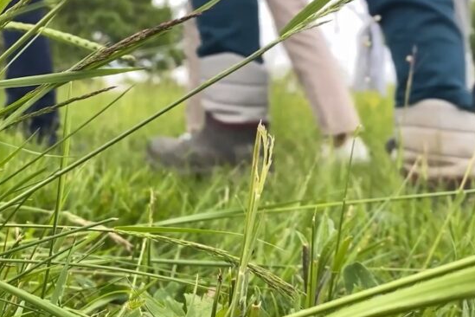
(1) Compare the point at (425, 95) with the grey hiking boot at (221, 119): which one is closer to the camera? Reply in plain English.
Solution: The point at (425, 95), by the look of it.
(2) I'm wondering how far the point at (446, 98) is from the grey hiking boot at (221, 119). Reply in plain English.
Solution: I'd say 0.56 meters.
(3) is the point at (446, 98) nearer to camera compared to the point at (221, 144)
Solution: yep
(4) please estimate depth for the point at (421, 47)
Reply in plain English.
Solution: About 1.80 meters from the camera.
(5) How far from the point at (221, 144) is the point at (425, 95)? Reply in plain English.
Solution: approx 0.53 meters
